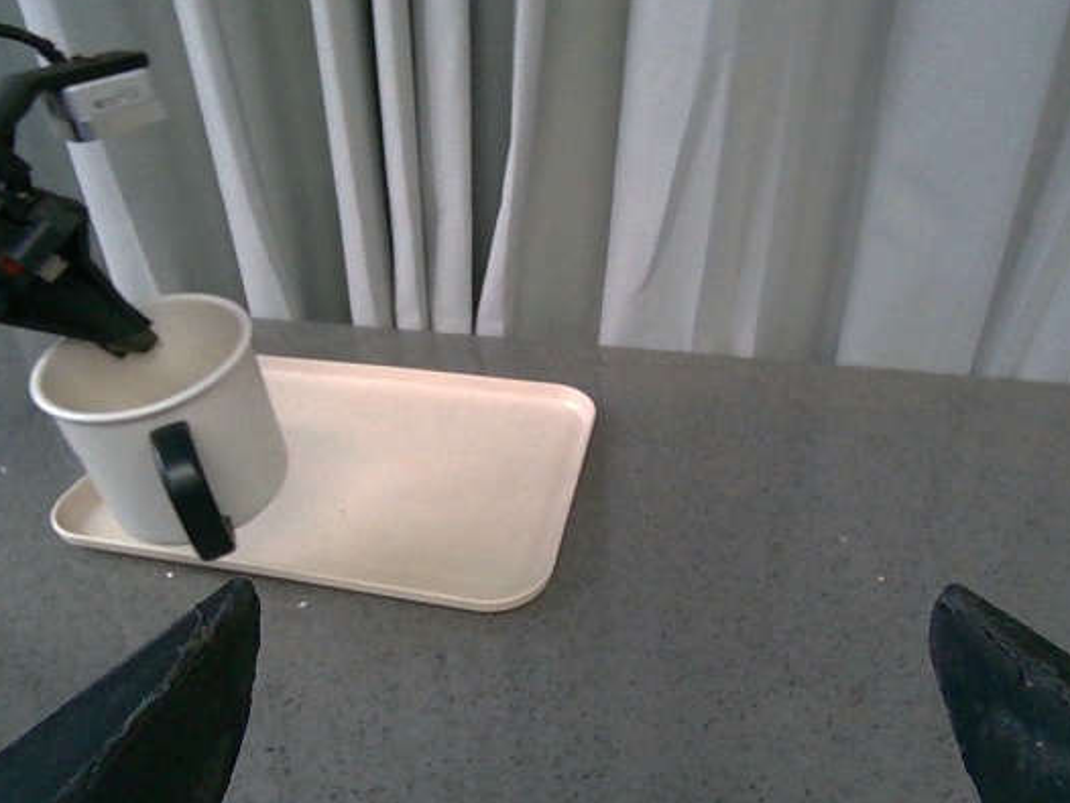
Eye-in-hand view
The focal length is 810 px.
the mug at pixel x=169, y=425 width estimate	89 millimeters
